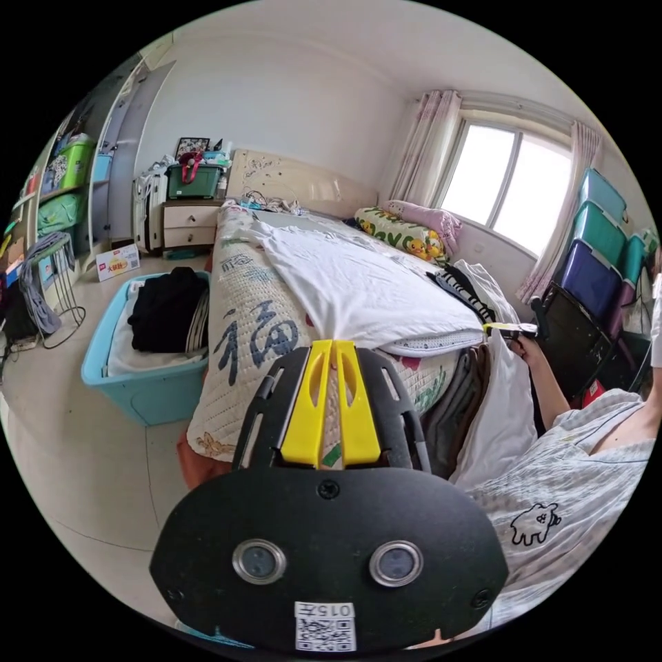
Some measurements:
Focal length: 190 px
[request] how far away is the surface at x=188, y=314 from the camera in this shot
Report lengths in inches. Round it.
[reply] The depth is 27in.
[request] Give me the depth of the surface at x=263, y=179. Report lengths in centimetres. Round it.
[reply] The surface at x=263, y=179 sits about 226cm away.
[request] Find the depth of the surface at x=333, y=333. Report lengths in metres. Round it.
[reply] Somewhere near 0.32m.
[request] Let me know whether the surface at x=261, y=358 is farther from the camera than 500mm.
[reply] no
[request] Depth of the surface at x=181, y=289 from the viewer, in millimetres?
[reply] That's 710mm.
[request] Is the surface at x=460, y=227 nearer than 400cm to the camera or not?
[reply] yes
